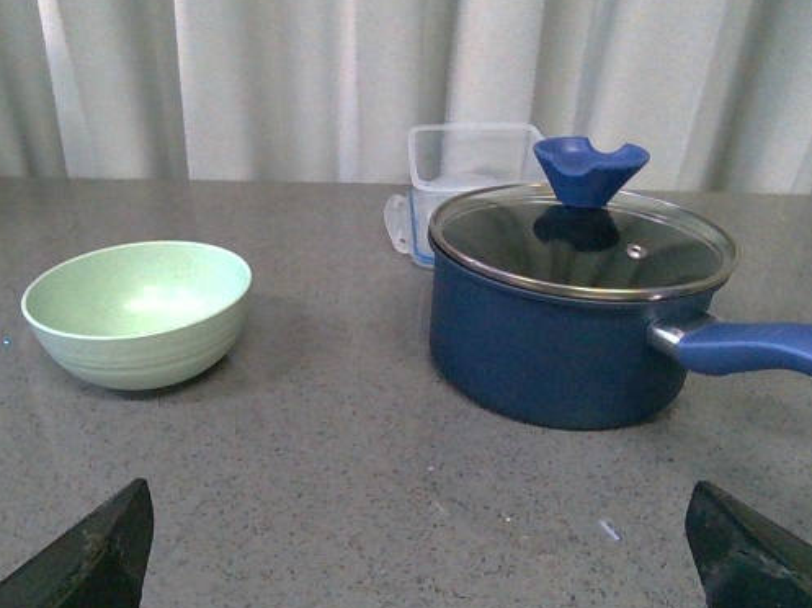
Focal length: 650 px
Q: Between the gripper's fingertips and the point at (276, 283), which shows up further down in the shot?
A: The gripper's fingertips
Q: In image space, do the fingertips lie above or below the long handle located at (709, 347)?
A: Below
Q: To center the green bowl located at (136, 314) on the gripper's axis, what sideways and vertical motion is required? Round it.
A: Left: 0.16 metres, down: 0.13 metres
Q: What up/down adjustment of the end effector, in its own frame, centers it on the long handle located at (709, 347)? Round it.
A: Down: 0.08 metres
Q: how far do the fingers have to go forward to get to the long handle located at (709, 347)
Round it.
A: Around 0.18 metres
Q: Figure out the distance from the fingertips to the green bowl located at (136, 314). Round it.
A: Around 0.39 metres
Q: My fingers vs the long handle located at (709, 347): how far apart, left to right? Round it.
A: Right: 0.15 metres
